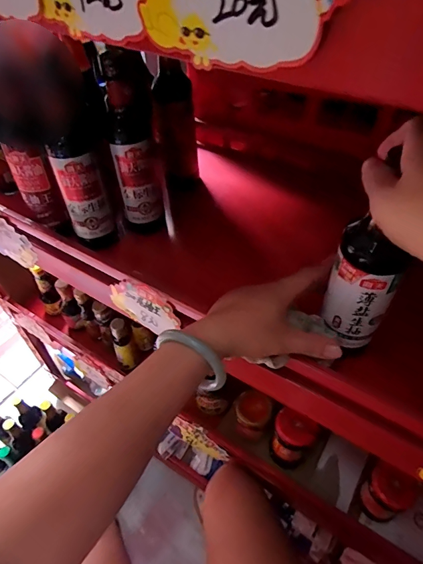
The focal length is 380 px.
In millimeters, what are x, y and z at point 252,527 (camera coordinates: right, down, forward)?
(67, 399, 623)

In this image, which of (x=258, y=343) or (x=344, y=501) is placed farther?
(x=344, y=501)

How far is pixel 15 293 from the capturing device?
94.8cm

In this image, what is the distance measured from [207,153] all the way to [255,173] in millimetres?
99

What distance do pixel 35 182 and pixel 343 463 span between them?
2.281ft

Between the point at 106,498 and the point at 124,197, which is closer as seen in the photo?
the point at 106,498

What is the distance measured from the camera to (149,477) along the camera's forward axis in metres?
1.023

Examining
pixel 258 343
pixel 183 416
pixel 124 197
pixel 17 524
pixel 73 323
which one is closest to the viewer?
pixel 17 524

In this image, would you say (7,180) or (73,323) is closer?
(7,180)

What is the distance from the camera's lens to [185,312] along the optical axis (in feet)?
1.525

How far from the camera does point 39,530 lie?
265mm

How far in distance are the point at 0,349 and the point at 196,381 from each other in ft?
4.686

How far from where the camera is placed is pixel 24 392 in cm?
139.6

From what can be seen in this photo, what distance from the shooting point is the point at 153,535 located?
1022 mm

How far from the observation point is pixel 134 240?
622 mm

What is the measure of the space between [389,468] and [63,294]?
70.6cm

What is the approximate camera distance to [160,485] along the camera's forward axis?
103.3 cm

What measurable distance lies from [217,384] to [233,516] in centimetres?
38.4

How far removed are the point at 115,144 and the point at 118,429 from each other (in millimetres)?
358

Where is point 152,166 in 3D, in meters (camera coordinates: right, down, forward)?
(-0.082, -0.161, 0.534)

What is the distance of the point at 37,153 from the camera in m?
0.511

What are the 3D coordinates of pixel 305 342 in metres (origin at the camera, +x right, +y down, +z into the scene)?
(0.093, 0.060, 0.377)

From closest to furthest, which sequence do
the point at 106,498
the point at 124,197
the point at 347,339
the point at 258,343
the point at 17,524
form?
the point at 17,524
the point at 106,498
the point at 258,343
the point at 347,339
the point at 124,197
